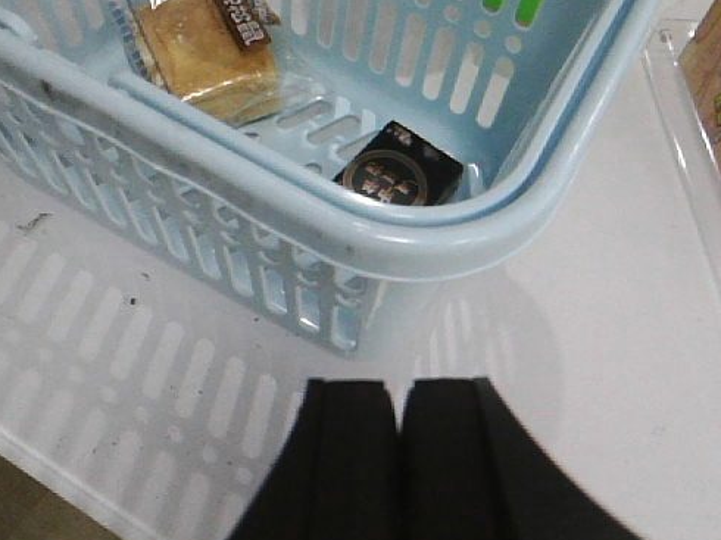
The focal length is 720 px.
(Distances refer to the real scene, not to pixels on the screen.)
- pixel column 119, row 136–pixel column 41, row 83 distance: 0.028 metres
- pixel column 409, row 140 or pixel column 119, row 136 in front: Pixel column 119, row 136
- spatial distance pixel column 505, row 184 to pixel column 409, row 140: 0.203 metres
